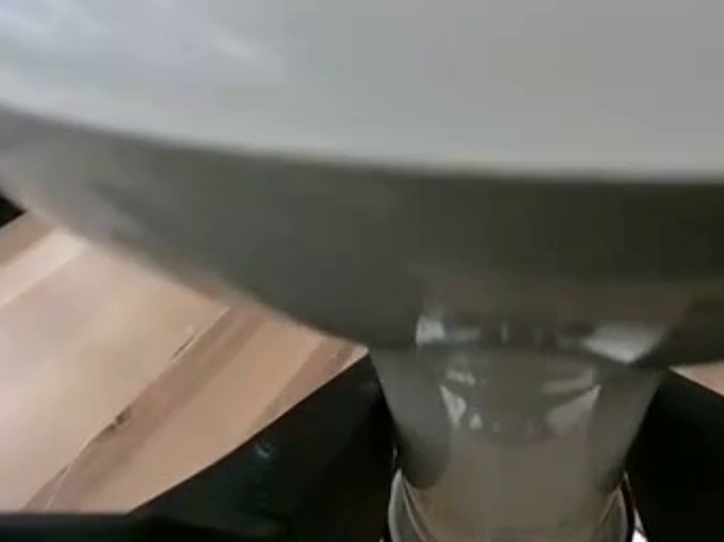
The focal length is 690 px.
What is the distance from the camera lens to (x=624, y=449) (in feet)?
0.259

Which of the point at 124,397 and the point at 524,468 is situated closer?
the point at 524,468

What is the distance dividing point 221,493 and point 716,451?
50 mm

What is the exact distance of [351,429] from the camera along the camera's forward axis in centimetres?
7.9

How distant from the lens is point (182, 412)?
228 mm

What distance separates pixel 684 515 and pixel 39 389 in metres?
0.220

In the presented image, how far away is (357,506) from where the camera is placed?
0.081 m

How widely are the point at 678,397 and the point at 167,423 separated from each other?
0.177 metres

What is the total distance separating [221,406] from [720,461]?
182 millimetres

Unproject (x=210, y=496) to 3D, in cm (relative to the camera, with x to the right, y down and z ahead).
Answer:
(-1.4, 2.1, 6.5)

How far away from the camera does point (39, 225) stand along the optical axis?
1.077ft

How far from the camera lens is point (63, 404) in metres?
0.235

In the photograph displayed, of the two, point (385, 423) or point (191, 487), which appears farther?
point (385, 423)

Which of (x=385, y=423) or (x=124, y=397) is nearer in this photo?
(x=385, y=423)

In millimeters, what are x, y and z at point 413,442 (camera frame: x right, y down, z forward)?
(6, 21, 82)

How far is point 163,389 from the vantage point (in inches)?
9.32

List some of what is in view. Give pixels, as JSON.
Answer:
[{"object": "lightbulb", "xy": [443, 114]}]

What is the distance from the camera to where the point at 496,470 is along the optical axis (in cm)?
7.7
